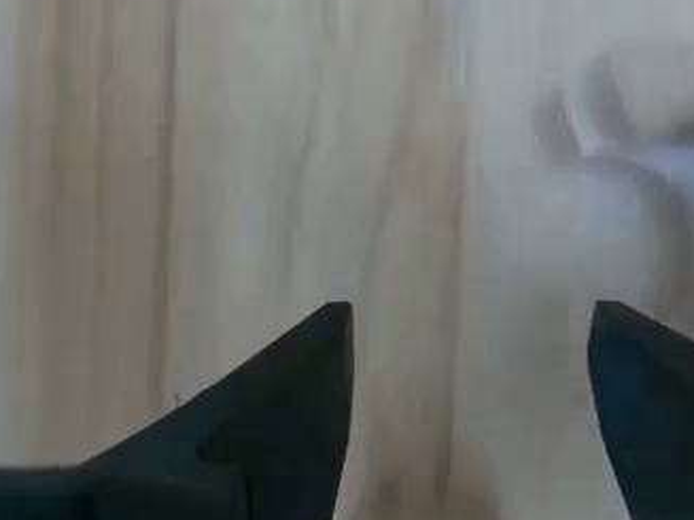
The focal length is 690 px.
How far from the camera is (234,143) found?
13.7cm

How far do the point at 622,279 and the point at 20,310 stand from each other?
12.0 cm

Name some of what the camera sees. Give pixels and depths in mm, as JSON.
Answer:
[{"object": "pale wooden arch-shaped block", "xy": [686, 200], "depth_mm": 130}]

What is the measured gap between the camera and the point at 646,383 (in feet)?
0.267

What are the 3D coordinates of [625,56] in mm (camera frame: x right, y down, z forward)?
(56, -41, 130)

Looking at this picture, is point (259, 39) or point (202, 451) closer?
point (202, 451)

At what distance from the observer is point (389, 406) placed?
0.450 feet

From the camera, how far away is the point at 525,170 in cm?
13.3

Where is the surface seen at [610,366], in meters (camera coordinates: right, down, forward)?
(0.036, 0.014, 0.092)

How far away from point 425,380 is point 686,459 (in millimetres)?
67

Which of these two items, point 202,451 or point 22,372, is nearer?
point 202,451

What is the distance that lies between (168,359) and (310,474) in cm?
6.7

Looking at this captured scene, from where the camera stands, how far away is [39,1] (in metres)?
0.138

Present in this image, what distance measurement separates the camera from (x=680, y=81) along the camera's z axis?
0.128 m

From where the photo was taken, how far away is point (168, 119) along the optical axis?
0.138 metres

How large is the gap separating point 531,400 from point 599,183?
0.045 meters

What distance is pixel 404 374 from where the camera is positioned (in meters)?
0.137

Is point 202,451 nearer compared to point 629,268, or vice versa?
point 202,451
